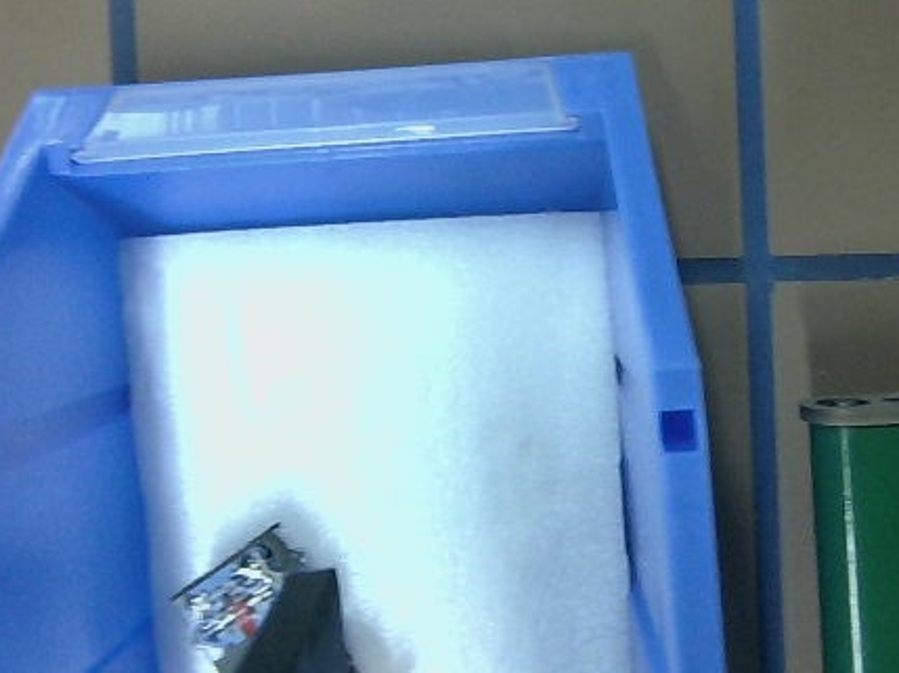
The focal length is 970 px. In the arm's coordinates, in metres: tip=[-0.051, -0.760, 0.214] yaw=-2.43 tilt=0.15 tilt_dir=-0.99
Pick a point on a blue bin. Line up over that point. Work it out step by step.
Blue bin: pixel (15, 556)
Spot straight below the gripper: (584, 423)
Gap right in the picture ≈ -0.160 m
Gap up in the picture ≈ -0.023 m
Picture right, in the arm's axes = (cos(yaw), sin(yaw)) = (cos(-2.43), sin(-2.43)) = (-0.757, -0.653)
Picture up, in the arm's axes = (-sin(yaw), cos(yaw)) = (0.653, -0.757)
Move = gap right × picture right + gap up × picture up = -0.160 × (-0.757, -0.653) + (-0.023) × (0.653, -0.757) = (0.106, 0.122) m
New position = tip + move = (-0.051, -0.760) + (0.106, 0.122) = (0.055, -0.638) m
Length of the move = √(0.106² + 0.122²) = 0.162 m
Lined up before moving (within 0.02 m)? 0.162 ≥ 0.02, so no
